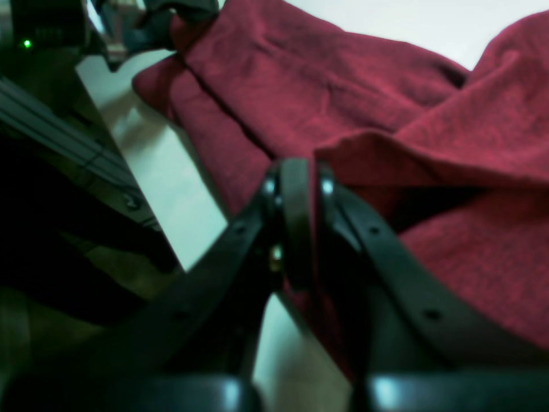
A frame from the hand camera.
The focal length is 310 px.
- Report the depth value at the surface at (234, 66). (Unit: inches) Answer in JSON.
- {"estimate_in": 10.5}
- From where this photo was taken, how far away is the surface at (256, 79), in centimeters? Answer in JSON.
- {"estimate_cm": 24.5}
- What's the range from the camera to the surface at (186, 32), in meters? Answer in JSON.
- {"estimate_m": 0.315}
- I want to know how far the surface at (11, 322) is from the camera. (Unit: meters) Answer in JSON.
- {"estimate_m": 1.529}
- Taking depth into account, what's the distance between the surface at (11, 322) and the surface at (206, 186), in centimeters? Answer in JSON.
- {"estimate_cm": 179.4}
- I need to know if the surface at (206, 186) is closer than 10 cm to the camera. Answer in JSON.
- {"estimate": false}
